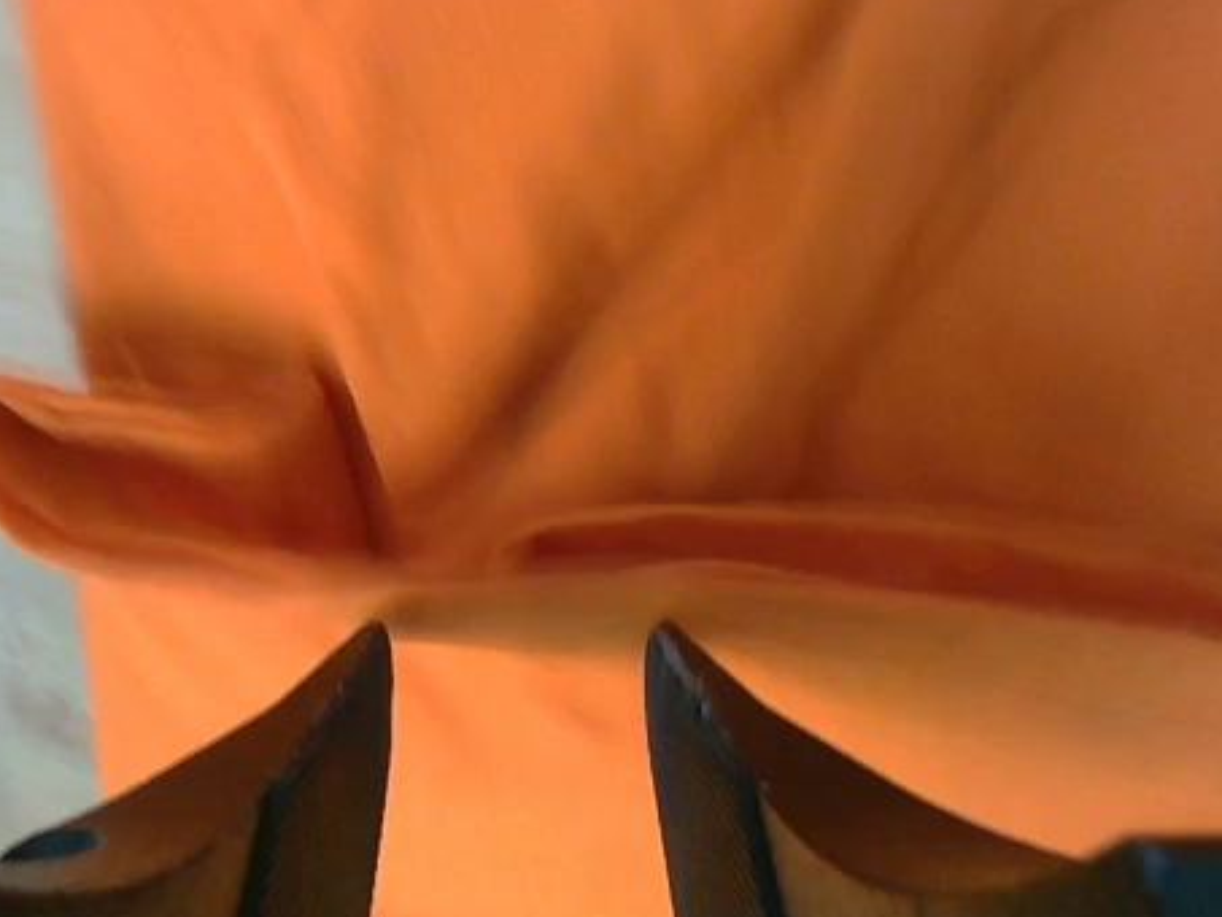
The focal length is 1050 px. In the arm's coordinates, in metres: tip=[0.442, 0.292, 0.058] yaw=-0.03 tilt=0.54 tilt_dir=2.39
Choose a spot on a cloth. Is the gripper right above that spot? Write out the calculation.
Cloth: pixel (853, 268)
Where the gripper would land: (560, 588)
Error right in the image ~ 0.035 m
Error up in the image ~ 0.050 m
Image right, in the arm's axes = (cos(yaw), sin(yaw)) = (cos(-0.03), sin(-0.03)) = (1.000, -0.030)
Image up, in the arm's axes = (-sin(yaw), cos(yaw)) = (0.030, 1.000)
Move = error right * image right + error up * image up = 0.035 * (1.000, -0.030) + 0.050 * (0.030, 1.000) = (0.037, 0.049) m
New position = tip + move = (0.442, 0.292) + (0.037, 0.049) = (0.479, 0.341) m
Length of the move = sqrt(0.037**2 + 0.049**2) = 0.061 m
Lined up (within 0.02 m)? 0.061 >= 0.02, so no
